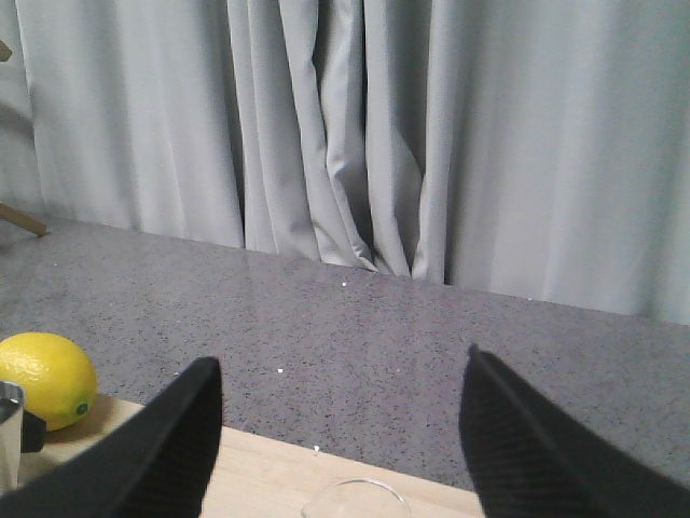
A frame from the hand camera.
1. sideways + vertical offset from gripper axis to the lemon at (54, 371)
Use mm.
197 millimeters to the left, 134 millimeters down.
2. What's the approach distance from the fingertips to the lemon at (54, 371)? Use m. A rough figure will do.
Roughly 0.21 meters.
